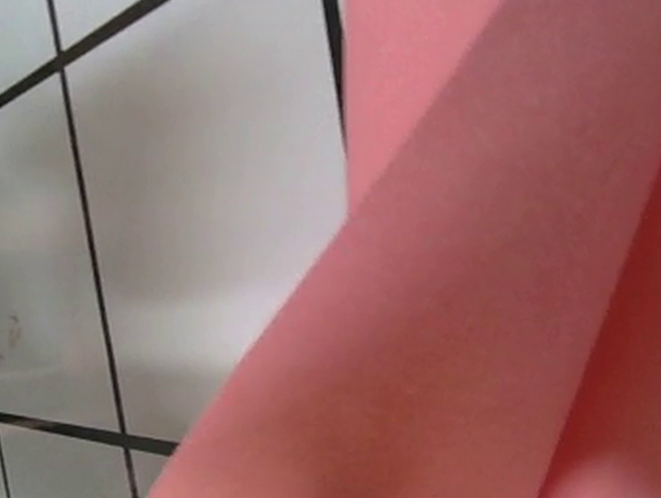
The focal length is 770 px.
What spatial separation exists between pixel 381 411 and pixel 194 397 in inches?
3.58

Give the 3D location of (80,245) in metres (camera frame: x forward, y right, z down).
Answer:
(0.207, -0.067, -0.001)

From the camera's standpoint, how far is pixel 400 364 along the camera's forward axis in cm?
9.1

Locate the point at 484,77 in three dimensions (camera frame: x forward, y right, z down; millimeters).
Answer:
(84, 17, -18)

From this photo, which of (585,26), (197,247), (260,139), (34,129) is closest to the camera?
(585,26)

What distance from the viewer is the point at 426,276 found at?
89 mm

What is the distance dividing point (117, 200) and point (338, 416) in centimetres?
11.3

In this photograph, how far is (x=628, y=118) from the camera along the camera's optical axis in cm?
8.4

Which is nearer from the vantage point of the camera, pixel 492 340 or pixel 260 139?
pixel 492 340

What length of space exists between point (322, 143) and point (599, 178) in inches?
2.30

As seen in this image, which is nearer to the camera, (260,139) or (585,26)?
(585,26)

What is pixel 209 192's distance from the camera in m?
0.160

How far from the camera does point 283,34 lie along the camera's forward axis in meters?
0.138

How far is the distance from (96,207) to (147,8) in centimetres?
5.4

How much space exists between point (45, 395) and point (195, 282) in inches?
3.92

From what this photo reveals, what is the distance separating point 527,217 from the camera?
8.6cm

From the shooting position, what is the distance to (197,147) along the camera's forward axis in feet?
0.530

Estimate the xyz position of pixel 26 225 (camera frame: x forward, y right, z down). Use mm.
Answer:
(231, -91, -7)

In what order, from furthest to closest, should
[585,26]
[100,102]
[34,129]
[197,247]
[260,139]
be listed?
[34,129] → [100,102] → [197,247] → [260,139] → [585,26]

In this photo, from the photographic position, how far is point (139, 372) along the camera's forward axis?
19.2 cm

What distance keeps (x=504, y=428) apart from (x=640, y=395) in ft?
0.061

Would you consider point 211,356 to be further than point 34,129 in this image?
No

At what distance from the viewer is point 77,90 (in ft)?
0.647
